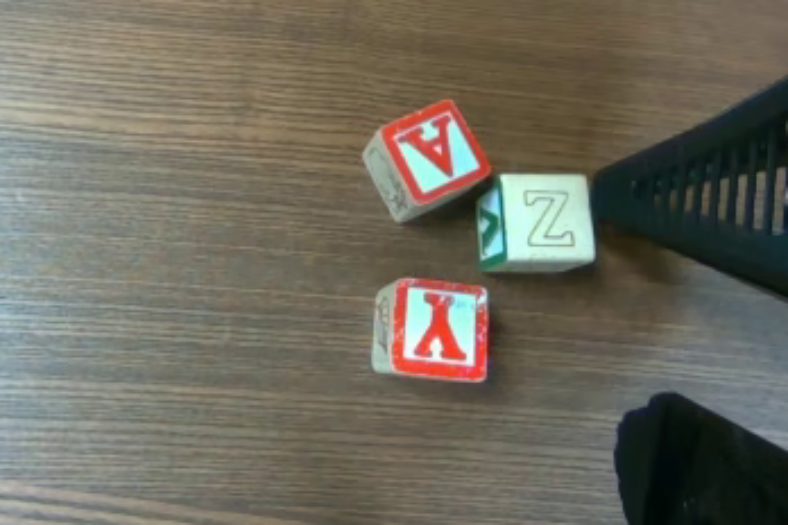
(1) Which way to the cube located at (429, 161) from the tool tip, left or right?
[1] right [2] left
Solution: 1
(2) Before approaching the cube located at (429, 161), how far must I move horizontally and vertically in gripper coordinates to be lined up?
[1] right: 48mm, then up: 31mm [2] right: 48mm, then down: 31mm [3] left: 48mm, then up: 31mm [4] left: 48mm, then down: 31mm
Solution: 2
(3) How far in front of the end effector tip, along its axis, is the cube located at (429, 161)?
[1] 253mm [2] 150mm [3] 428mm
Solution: 2
